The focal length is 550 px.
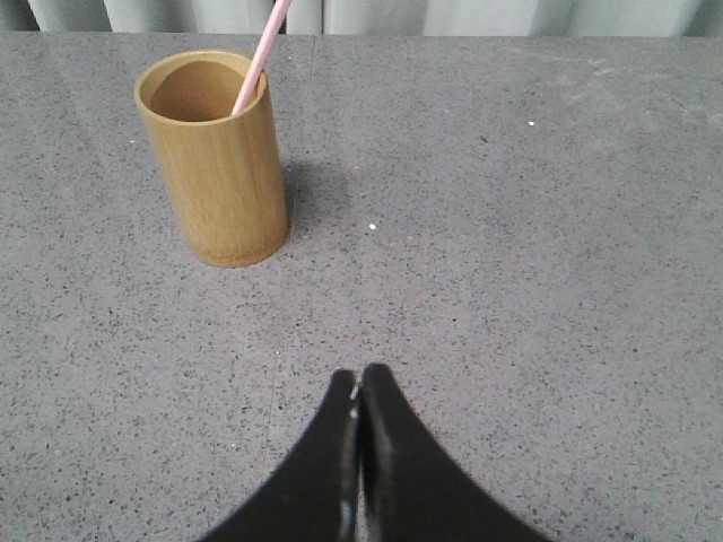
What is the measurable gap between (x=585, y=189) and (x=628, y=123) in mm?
113

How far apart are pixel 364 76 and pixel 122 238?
0.971 ft

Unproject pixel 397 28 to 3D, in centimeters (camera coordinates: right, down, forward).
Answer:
(4.6, -26.9, 65.7)

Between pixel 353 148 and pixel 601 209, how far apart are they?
215 millimetres

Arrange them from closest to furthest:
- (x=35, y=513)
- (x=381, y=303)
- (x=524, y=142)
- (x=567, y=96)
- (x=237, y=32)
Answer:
(x=35, y=513)
(x=381, y=303)
(x=524, y=142)
(x=567, y=96)
(x=237, y=32)

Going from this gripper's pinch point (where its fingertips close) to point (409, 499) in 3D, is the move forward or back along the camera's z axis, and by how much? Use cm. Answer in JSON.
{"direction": "back", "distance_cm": 4.8}

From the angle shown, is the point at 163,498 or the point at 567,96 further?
the point at 567,96

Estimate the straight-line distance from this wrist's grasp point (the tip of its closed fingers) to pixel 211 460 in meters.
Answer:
0.232

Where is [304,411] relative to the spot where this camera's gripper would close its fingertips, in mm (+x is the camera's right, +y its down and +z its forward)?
(-35, 61, 219)

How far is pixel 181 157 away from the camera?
1.067 feet

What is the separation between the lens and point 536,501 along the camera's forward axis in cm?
30.4

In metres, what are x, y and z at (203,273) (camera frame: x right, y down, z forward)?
(-0.111, 0.012, 0.402)

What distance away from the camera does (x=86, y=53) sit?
1.948 feet

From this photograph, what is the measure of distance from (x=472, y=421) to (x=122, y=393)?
0.213 metres

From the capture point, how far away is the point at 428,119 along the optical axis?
1.740 ft

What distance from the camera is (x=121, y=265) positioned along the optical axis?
1.333ft

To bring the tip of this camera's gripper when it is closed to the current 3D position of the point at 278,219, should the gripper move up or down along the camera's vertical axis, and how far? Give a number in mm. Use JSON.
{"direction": "up", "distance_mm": 59}

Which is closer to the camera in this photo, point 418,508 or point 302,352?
point 418,508

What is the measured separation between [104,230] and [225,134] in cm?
17.1

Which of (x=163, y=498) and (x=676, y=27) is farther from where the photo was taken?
(x=676, y=27)

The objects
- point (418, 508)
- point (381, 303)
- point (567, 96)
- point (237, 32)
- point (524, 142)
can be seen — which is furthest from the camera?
point (237, 32)

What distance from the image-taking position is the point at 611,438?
0.328m

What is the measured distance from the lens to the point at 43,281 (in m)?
0.396

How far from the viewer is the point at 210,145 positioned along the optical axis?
1.043 feet

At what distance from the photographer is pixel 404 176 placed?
0.476 m

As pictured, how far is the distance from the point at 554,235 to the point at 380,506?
0.389 metres

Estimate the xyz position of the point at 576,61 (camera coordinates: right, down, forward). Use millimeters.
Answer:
(233, -210, 599)
